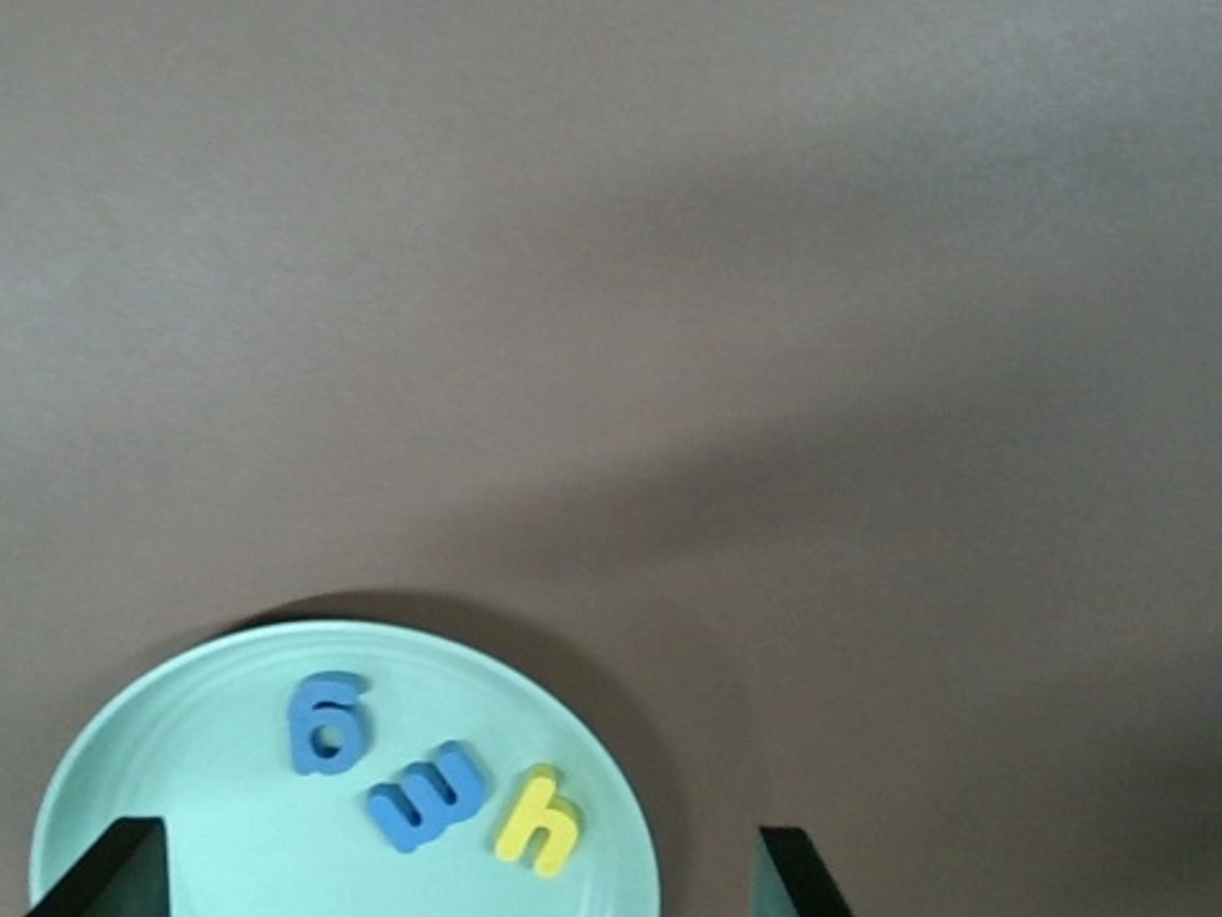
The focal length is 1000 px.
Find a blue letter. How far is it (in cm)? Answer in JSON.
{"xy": [434, 795], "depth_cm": 32.3}
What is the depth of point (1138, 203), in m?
0.290
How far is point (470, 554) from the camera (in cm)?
31.5
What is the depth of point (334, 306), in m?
0.296
